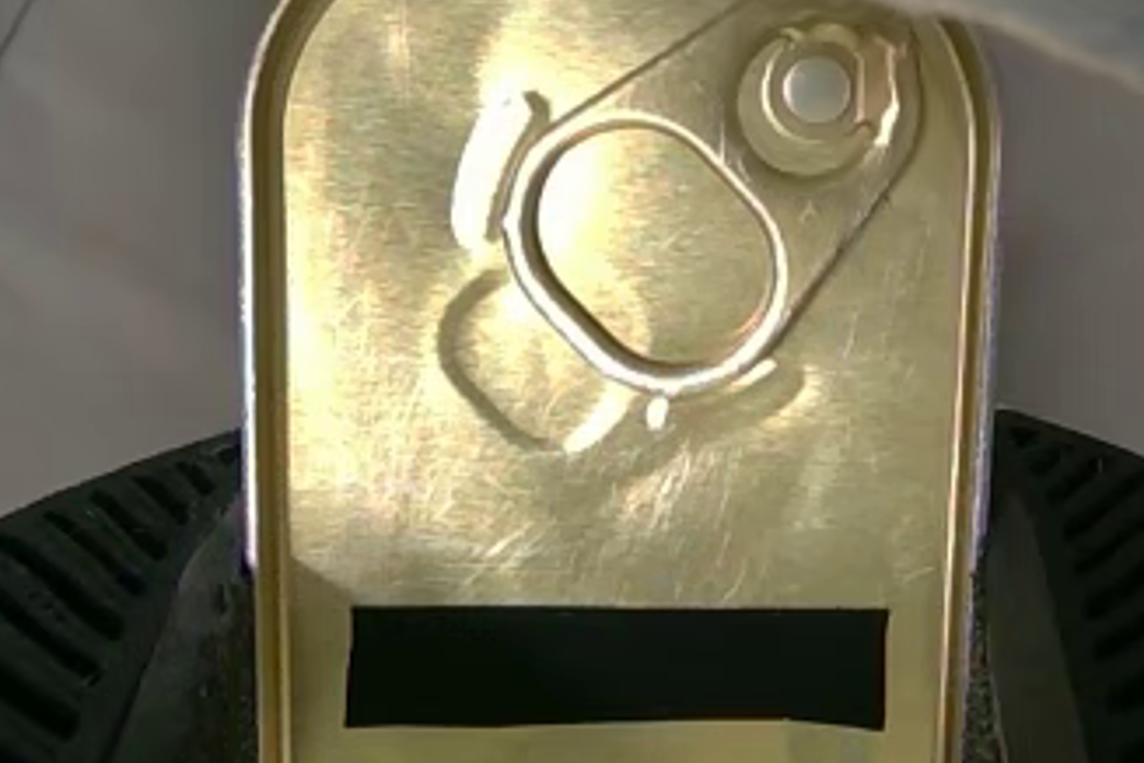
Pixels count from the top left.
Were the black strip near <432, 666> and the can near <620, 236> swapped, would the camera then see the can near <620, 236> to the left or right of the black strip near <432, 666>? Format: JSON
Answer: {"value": "left"}
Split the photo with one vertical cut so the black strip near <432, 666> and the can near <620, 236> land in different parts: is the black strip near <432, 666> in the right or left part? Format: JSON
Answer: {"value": "left"}
